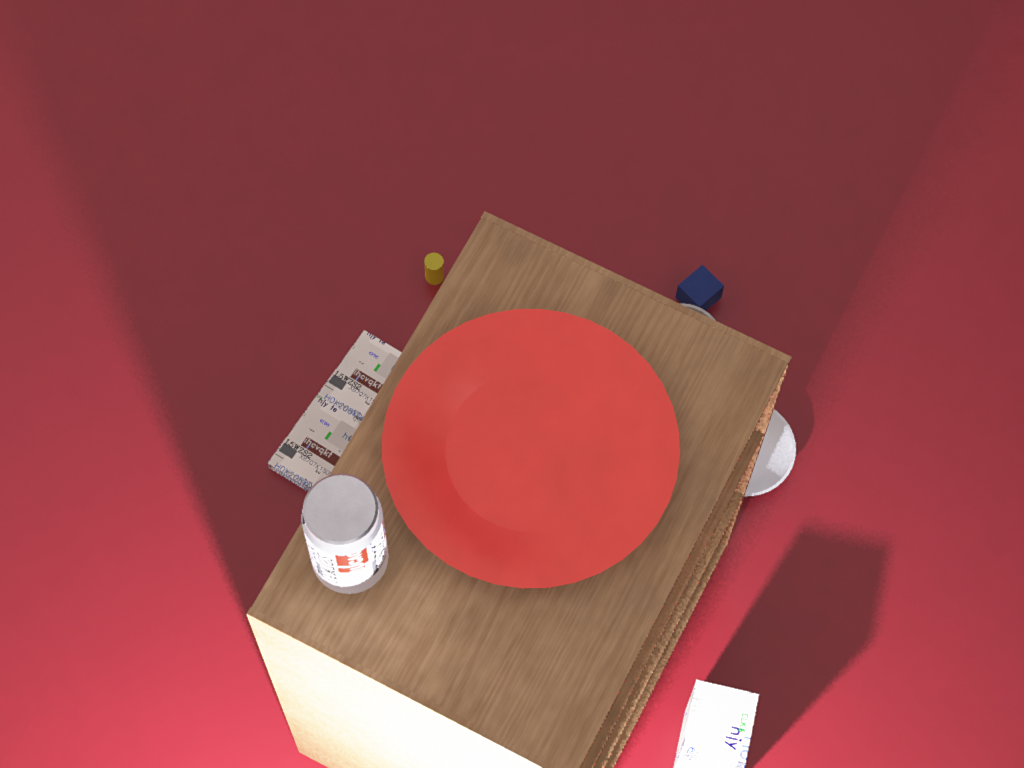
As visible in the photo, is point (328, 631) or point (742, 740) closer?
point (328, 631)

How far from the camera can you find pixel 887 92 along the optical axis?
8.197 ft

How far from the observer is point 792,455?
7.545ft

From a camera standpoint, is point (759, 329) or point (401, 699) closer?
point (401, 699)

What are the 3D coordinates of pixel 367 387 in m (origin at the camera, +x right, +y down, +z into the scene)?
(-0.158, 0.004, 2.336)

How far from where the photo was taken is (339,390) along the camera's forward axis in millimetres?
2334

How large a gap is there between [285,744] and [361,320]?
48.3 cm

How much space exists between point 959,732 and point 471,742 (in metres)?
0.701

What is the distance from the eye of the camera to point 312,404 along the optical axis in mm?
2327

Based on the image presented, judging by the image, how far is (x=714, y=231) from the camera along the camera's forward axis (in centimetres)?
242.8

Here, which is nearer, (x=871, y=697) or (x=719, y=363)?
(x=719, y=363)

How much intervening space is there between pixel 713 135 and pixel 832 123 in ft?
0.460

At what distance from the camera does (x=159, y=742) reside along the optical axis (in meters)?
2.201

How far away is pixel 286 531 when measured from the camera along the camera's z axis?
228.8cm

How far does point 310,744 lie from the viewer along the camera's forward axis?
2.122 meters

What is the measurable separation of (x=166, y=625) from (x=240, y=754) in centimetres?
16.1

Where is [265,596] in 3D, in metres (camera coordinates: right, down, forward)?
(-0.200, 0.172, 1.726)
